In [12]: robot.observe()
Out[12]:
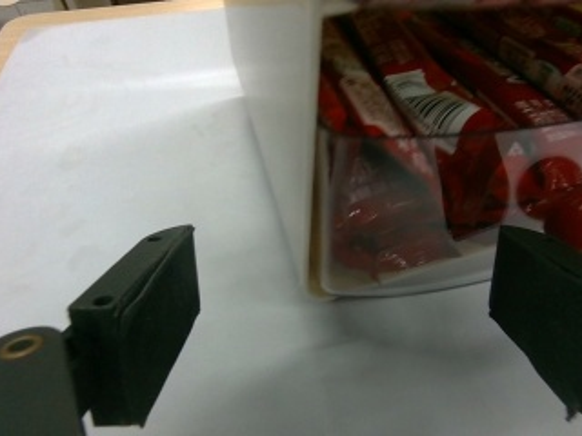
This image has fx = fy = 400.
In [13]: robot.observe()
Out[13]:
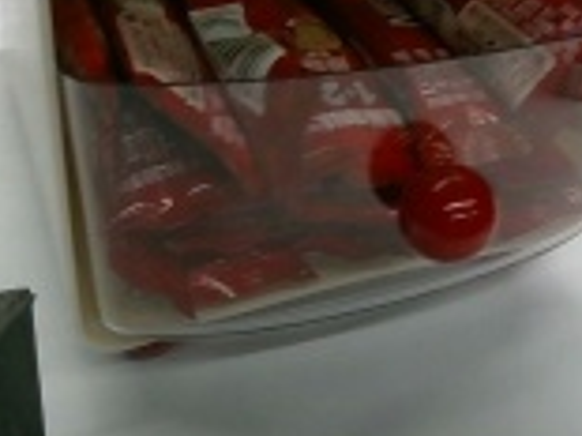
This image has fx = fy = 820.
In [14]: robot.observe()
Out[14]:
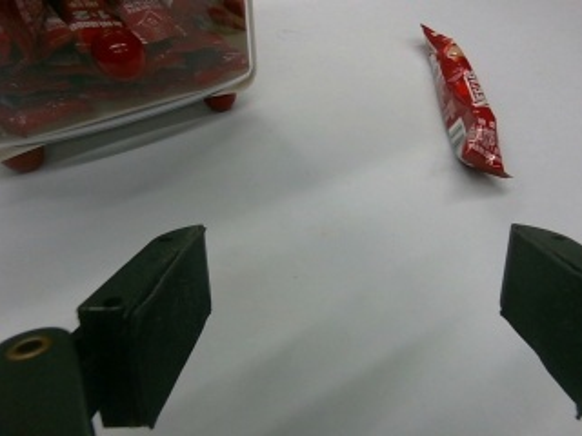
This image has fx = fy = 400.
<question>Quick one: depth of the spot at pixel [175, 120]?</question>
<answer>0.209 metres</answer>
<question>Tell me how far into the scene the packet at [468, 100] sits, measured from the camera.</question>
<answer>0.188 metres</answer>
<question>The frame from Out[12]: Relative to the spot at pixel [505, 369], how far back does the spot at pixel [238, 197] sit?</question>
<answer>0.056 metres</answer>
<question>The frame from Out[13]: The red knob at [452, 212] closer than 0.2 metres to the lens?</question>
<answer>yes</answer>
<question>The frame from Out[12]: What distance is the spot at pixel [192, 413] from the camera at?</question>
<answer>0.119 metres</answer>
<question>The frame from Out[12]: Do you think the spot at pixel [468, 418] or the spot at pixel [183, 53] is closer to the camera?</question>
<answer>the spot at pixel [468, 418]</answer>
